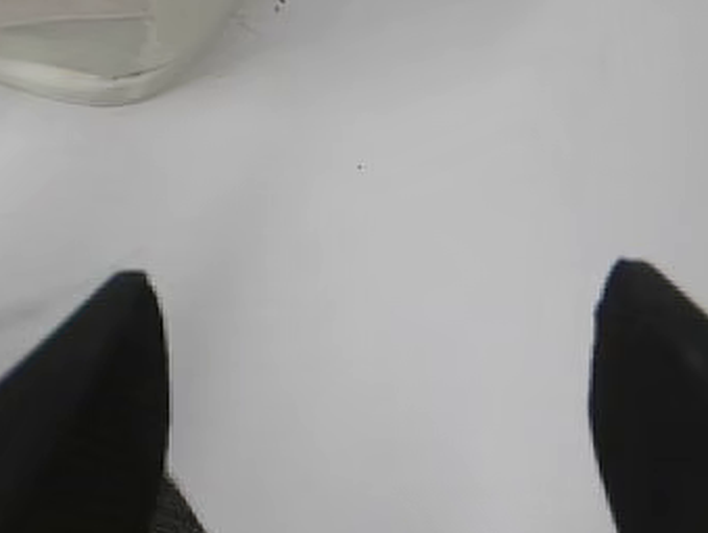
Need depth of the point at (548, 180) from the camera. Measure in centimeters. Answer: 40.2cm
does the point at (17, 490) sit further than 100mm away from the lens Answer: no
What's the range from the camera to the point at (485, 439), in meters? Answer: 0.356m
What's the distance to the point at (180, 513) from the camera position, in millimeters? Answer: 362mm
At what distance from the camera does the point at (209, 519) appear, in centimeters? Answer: 34.9cm
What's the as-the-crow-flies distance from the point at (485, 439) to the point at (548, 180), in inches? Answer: 4.2in
